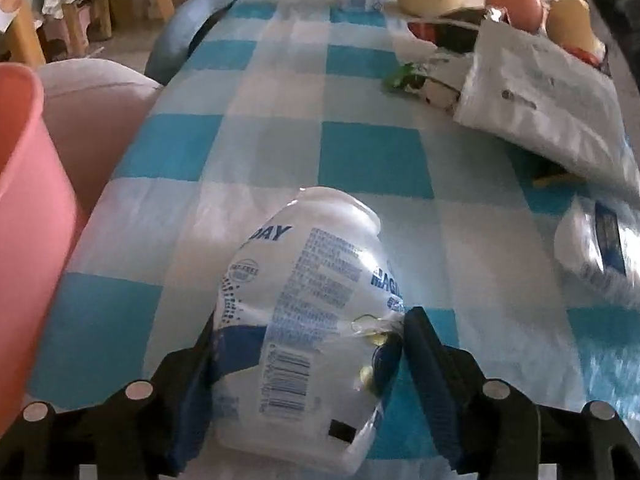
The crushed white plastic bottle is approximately 4.7 centimeters in width.
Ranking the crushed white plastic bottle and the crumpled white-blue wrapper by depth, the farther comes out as the crumpled white-blue wrapper.
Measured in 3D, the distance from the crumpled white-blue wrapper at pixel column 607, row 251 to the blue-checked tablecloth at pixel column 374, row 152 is 12.7 centimeters.
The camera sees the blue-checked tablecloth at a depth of 19.2 centimeters.
